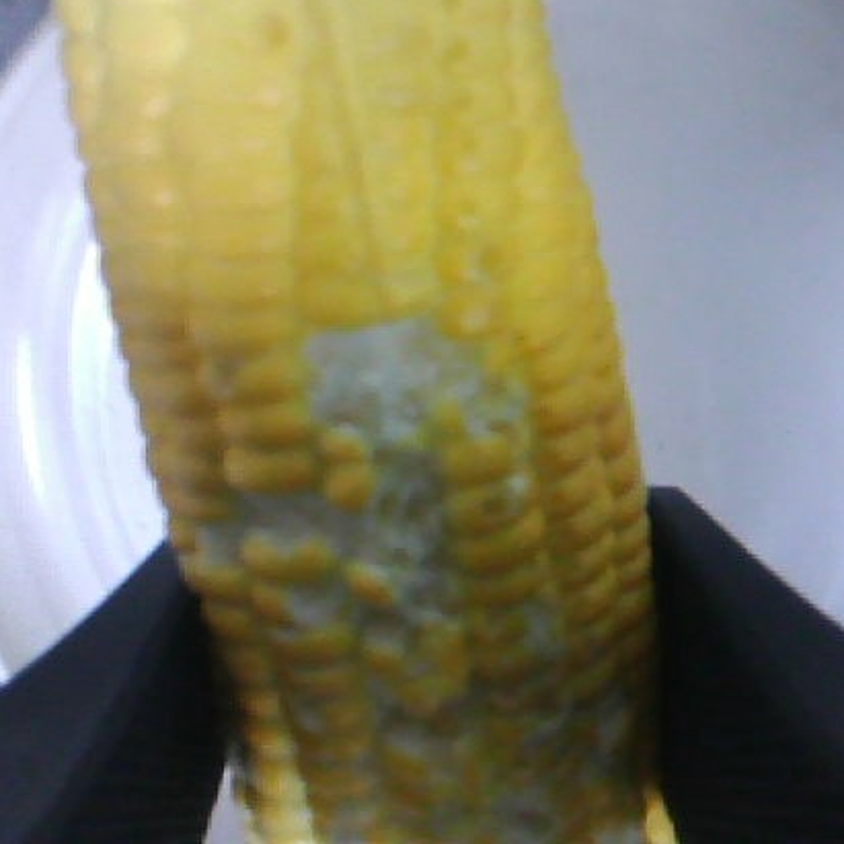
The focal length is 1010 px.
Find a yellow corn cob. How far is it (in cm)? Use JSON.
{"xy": [337, 192], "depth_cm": 8.1}
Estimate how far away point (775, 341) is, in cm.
15.0
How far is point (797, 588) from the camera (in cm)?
15.2
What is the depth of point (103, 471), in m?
0.196
